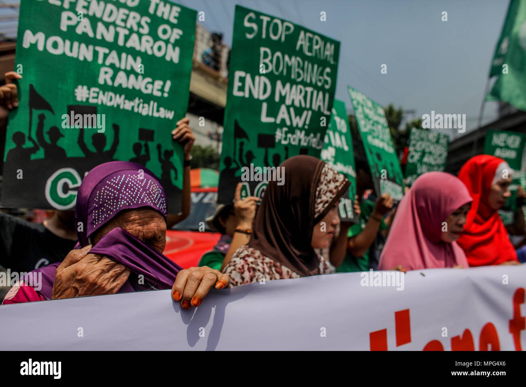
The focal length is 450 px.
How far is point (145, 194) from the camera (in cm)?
89.7
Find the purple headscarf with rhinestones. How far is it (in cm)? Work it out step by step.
Pixel: (119, 242)
Edge pixels: (110, 162), (130, 290)
Size in the image = sqrt((130 - 110)**2 + (290 - 162)**2) = 130 px
Physical size ~ 25.4 cm
Distance from the camera = focal length * physical size / size in the image = 450 * 25.4 / 130 = 87.9 cm
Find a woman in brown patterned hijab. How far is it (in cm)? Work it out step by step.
Pixel: (292, 225)
Edge pixels: (250, 283), (329, 166)
Size in the image = sqrt((329 - 250)**2 + (283 - 166)**2) = 141 px
Physical size ~ 35.0 cm
Distance from the camera = focal length * physical size / size in the image = 450 * 35.0 / 141 = 111.7 cm
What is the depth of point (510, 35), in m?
2.440
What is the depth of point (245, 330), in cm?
87.9
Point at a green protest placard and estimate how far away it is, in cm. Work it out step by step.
Pixel: (273, 99)
Edge pixels: (249, 194), (292, 23)
Size in the image = sqrt((292 - 249)**2 + (194 - 23)**2) = 176 px
Physical size ~ 56.6 cm
Distance from the camera = focal length * physical size / size in the image = 450 * 56.6 / 176 = 144.7 cm
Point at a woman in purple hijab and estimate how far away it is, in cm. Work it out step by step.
Pixel: (119, 245)
Edge pixels: (5, 297), (164, 232)
Size in the image = sqrt((164 - 5)**2 + (297 - 232)**2) = 172 px
Physical size ~ 33.1 cm
Distance from the camera = focal length * physical size / size in the image = 450 * 33.1 / 172 = 86.6 cm
